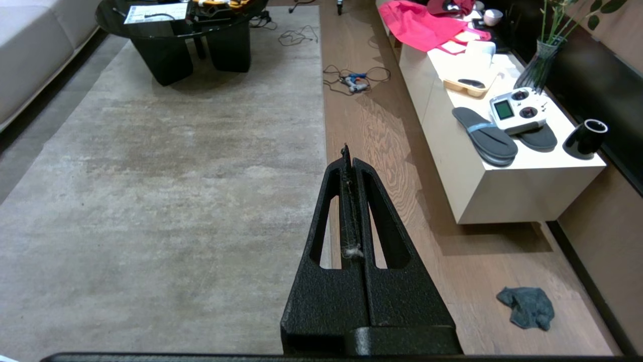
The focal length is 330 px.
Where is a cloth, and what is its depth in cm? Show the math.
Location: (526, 306)
Edge pixels: (524, 328), (526, 287)
Span in pixels = sqrt((526 - 524)^2 + (328 - 287)^2) = 41 px
True span: about 13.3 cm
Distance = focal length * true span / span in pixels = 330 * 13.3 / 41 = 107.0 cm
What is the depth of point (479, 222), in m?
1.196
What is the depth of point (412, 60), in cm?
169.3
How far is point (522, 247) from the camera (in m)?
1.247
